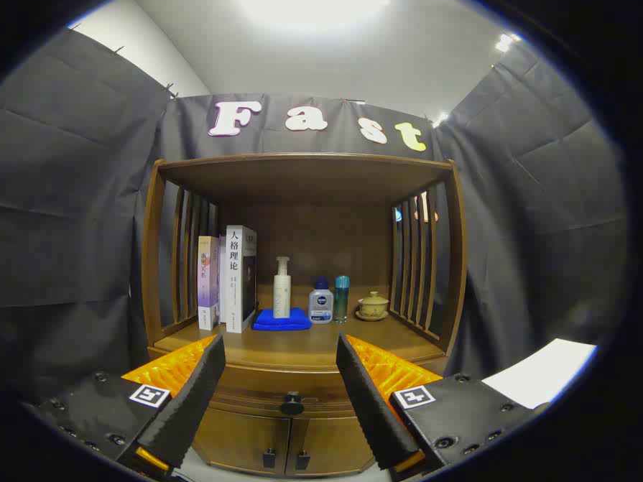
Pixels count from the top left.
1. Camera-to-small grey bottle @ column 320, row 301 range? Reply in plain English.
The estimated depth of the small grey bottle @ column 320, row 301 from the camera is 624 millimeters.
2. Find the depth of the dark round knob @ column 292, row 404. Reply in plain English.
The scene depth at the dark round knob @ column 292, row 404 is 309 millimeters.
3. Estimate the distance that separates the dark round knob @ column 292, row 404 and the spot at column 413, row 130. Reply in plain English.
In the real scene, the dark round knob @ column 292, row 404 and the spot at column 413, row 130 are separated by 1533 millimeters, point to point.
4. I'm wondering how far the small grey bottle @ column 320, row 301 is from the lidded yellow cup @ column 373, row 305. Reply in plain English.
Straight-line distance, the lidded yellow cup @ column 373, row 305 to the small grey bottle @ column 320, row 301: 148 millimeters.
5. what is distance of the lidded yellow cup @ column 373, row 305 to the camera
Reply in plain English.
The z-distance from the camera to the lidded yellow cup @ column 373, row 305 is 625 millimeters.
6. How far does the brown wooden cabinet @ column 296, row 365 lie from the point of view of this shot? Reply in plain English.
The distance from the camera to the brown wooden cabinet @ column 296, row 365 is 356 millimeters.
